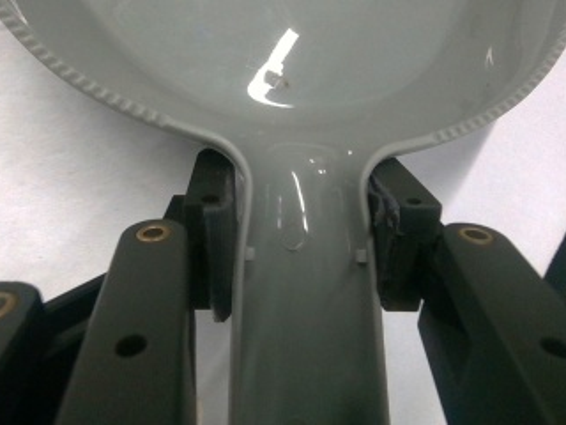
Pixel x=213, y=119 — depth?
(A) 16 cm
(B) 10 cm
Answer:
B
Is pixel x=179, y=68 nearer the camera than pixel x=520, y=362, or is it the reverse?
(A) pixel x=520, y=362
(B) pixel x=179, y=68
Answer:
A
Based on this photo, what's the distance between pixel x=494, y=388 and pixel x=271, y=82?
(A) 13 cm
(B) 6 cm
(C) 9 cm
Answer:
C
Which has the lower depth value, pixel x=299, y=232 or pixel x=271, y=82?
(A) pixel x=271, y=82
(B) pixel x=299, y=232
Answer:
B
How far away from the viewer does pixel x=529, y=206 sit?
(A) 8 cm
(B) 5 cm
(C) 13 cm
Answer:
C
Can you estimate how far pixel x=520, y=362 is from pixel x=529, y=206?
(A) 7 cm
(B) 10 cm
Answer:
B
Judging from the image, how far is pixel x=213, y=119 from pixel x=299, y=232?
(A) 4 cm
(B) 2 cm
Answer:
A
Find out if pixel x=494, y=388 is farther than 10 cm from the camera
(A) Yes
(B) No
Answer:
B
